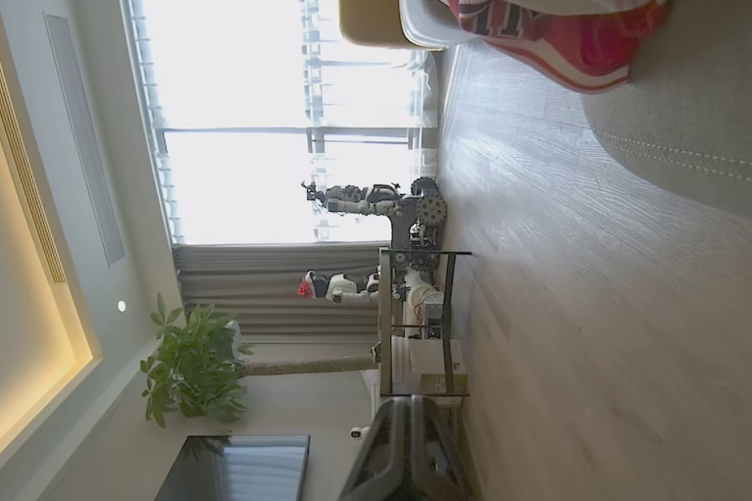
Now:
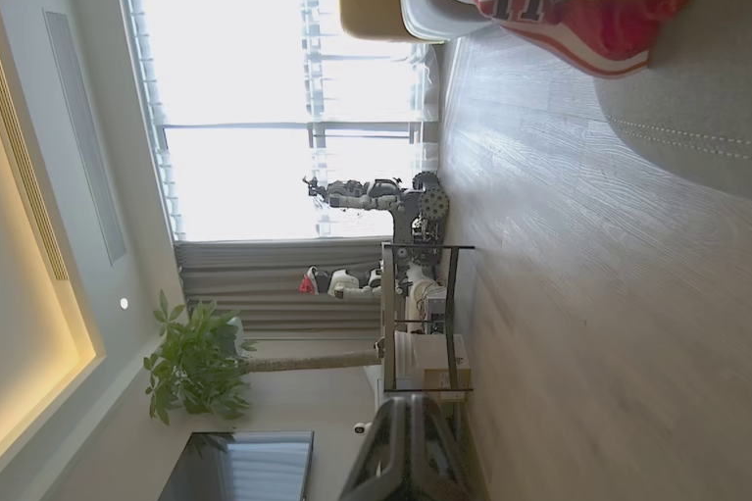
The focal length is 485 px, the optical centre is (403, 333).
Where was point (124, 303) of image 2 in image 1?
[121, 306]
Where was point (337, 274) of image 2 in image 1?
[335, 278]
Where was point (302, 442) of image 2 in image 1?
[298, 446]
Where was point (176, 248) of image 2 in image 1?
[175, 251]
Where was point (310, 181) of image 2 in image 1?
[308, 186]
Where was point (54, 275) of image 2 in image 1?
[52, 278]
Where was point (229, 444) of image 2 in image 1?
[226, 448]
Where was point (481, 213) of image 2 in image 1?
[478, 219]
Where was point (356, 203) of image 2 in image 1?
[354, 208]
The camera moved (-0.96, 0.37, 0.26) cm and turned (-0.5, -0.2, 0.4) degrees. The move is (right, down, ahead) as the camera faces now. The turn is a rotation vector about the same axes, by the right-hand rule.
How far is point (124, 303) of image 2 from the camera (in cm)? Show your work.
Match in image 1: (121, 306)
Lens distortion: small
With the camera's turn undone = (121, 306) rotated by (0.5, 0.2, -0.4) degrees = (123, 304)
Parallax in x = 123 - 124 = -1 px, too small to triangulate
Estimated depth ≈ 385.8 cm
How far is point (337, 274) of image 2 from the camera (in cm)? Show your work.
Match in image 1: (335, 278)
Lens distortion: small
With the camera's turn undone = (335, 278) rotated by (0.5, 0.2, -0.4) degrees = (336, 274)
Parallax in x = 336 - 337 = -1 px, too small to triangulate
Estimated depth ≈ 357.5 cm
